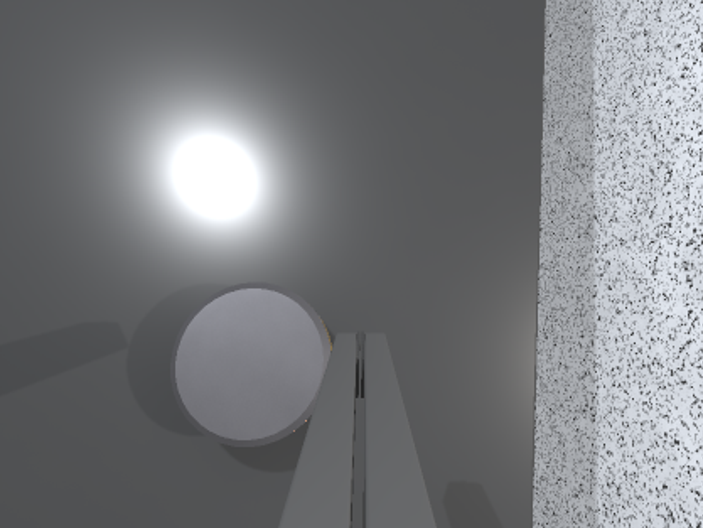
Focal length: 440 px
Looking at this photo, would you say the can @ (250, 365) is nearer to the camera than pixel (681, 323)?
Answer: yes
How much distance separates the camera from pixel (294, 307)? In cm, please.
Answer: 24.0 centimeters
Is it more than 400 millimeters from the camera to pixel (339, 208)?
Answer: no
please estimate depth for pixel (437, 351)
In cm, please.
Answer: 27.1 centimeters
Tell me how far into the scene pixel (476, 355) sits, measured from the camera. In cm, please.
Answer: 27.0 centimeters
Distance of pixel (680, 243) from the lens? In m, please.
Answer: 0.615 meters
